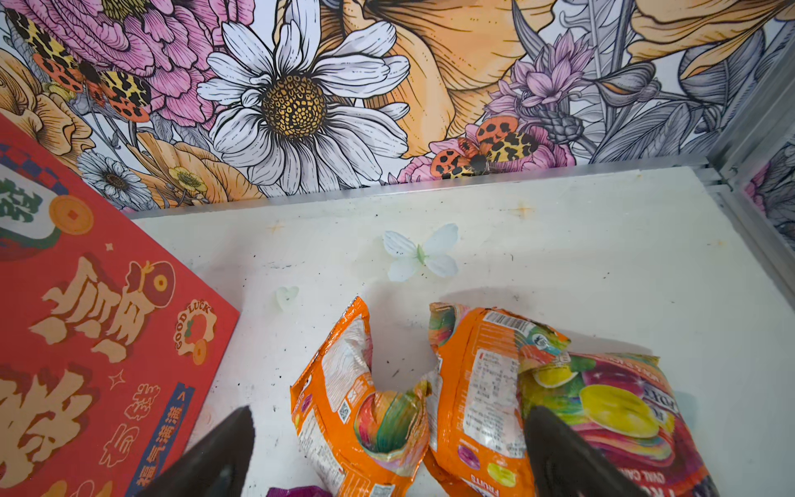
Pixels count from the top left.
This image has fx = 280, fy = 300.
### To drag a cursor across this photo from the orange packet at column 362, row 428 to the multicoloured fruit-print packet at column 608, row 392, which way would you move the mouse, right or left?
right

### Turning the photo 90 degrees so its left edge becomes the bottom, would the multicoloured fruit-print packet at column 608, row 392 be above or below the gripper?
above

